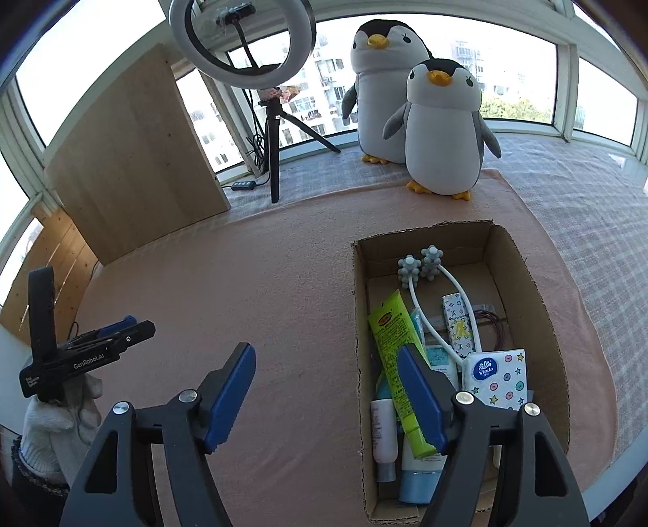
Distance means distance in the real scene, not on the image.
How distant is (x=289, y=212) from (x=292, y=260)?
0.111m

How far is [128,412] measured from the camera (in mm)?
56

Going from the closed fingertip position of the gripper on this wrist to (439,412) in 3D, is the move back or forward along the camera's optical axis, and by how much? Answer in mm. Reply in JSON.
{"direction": "back", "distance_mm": 63}

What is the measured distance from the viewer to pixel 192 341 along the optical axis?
316mm

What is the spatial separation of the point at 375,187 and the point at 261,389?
35.0cm

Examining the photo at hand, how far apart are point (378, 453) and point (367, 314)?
0.452ft

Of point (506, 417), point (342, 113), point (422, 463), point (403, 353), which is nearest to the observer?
point (506, 417)

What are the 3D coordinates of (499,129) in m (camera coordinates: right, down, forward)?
(0.445, -0.388, 0.431)

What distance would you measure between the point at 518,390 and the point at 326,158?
1.750 ft

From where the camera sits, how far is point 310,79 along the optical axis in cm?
40.5

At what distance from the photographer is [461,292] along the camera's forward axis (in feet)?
0.718

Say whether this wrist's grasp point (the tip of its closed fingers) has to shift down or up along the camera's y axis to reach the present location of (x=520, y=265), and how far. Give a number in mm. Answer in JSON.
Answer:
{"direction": "up", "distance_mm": 52}

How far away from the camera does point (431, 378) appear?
8.3 cm

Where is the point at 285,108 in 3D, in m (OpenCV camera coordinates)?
(-0.089, -0.383, 0.453)

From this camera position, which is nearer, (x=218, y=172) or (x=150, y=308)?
(x=150, y=308)

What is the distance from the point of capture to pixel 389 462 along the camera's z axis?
154 millimetres

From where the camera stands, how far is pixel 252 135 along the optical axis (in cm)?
46.4

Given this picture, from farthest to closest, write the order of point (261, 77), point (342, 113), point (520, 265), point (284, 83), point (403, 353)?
point (342, 113) > point (284, 83) > point (261, 77) > point (520, 265) > point (403, 353)

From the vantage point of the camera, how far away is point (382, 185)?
1.296ft

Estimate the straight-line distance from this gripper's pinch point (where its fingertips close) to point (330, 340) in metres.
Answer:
0.142

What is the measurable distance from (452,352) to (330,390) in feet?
0.411

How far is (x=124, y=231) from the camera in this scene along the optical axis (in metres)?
0.503

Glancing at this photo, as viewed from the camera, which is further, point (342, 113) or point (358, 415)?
point (342, 113)

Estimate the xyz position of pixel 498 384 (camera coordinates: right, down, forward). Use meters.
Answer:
(0.130, 0.078, 0.144)

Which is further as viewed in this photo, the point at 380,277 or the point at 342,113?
the point at 342,113

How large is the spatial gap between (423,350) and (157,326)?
40.3 cm

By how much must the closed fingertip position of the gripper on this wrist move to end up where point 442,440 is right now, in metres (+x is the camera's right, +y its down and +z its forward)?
(0.035, 0.012, -0.070)
